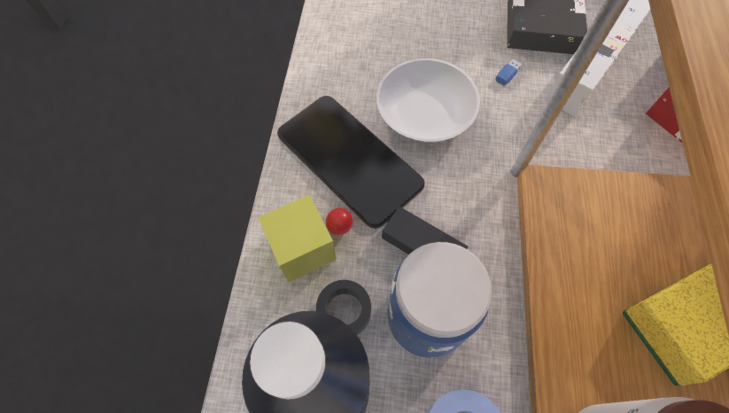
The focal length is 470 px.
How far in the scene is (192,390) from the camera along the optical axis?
118.9cm

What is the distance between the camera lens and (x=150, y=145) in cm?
150.7

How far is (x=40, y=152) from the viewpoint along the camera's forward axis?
1498mm

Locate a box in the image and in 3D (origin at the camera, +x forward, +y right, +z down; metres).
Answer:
[546, 22], at (0.532, 0.208, -0.209)

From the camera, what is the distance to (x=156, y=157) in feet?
4.88

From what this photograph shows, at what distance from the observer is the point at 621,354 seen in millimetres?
388

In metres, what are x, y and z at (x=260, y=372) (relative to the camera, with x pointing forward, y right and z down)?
(0.190, -0.042, 0.068)

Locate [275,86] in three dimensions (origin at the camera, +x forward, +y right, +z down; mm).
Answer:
(1607, -309, -415)

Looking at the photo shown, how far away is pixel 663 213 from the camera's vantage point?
1.453ft

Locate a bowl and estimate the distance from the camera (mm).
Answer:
(428, 100), 515 mm

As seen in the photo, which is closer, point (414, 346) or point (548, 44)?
point (414, 346)

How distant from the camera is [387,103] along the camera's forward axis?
1.656 feet

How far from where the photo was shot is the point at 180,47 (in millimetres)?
1686

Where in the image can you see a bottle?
(301, 367)

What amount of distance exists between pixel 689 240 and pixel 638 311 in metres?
0.11

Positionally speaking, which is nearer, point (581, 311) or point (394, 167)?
point (581, 311)

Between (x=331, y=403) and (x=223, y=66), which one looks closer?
(x=331, y=403)

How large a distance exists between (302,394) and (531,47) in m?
0.49

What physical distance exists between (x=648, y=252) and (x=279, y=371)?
0.38 metres

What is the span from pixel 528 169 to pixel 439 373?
21.5cm

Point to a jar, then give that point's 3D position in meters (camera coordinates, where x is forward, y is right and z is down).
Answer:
(438, 299), at (0.322, 0.051, 0.064)
